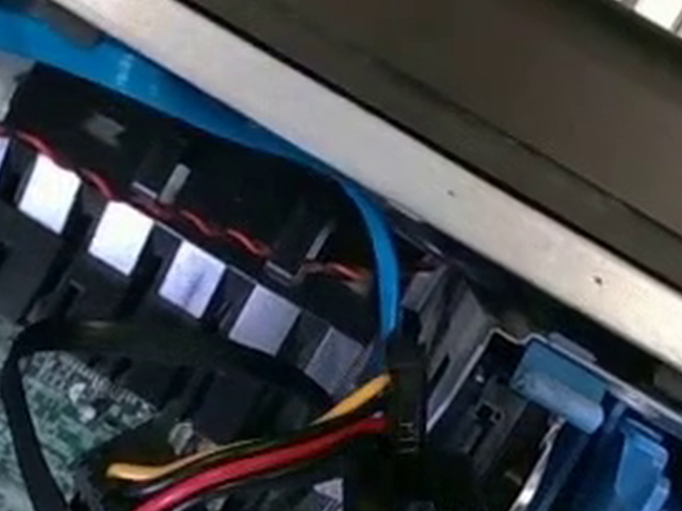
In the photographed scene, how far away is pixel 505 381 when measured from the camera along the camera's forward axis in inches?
7.27

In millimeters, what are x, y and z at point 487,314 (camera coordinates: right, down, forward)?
(28, 11, 193)

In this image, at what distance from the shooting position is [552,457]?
0.223 metres

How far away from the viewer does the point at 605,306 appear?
0.164 meters

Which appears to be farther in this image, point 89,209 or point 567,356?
point 89,209

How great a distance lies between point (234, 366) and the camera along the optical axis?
24.6 cm

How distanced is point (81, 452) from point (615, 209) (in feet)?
0.743

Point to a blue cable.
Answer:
(186, 111)

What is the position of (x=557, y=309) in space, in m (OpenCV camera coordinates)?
(0.041, 0.010, 0.189)

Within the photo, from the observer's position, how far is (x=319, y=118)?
16.4 cm

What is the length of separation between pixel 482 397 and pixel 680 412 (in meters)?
0.036

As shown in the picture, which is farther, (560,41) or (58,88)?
(58,88)

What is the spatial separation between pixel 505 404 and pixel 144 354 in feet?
0.331

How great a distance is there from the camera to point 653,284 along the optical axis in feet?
0.535

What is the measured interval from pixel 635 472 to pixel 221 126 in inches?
4.16

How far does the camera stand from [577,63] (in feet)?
0.525

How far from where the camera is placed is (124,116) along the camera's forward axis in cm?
23.4

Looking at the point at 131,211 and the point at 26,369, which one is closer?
the point at 131,211
